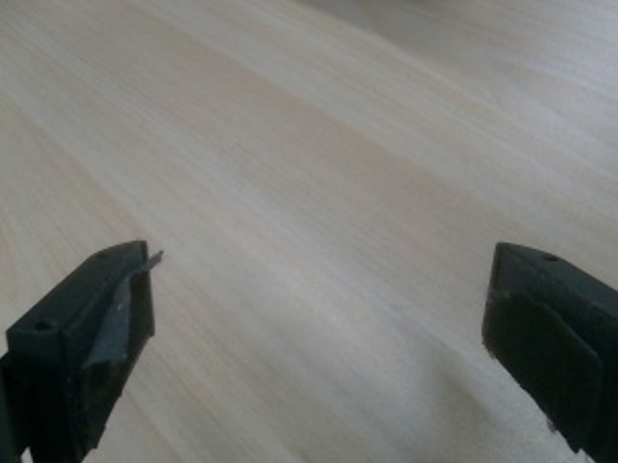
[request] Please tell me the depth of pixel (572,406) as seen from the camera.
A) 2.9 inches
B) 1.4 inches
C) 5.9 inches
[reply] A
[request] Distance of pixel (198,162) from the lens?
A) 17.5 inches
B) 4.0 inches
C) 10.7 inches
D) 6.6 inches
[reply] D
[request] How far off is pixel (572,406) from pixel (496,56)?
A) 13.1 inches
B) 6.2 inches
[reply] B
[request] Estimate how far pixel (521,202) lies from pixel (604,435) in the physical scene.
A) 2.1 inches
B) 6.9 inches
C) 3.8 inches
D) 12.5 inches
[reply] C
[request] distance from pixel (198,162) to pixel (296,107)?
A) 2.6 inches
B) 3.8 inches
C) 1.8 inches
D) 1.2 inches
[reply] C
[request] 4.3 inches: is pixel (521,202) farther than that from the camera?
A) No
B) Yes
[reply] B
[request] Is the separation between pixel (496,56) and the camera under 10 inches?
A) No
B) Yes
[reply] B
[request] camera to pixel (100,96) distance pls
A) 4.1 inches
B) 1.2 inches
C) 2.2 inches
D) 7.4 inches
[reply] D
